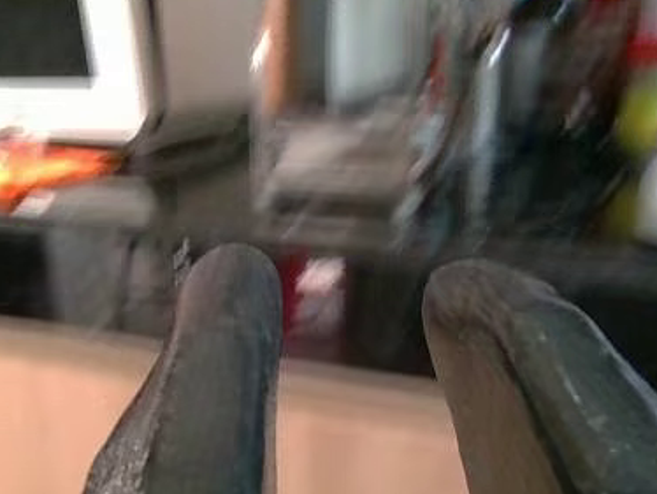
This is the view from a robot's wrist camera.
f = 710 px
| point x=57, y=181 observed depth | 0.62 m |
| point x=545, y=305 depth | 0.08 m |
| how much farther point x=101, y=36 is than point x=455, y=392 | 0.58 m |
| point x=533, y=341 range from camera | 0.07 m |
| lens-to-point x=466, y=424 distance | 0.09 m |
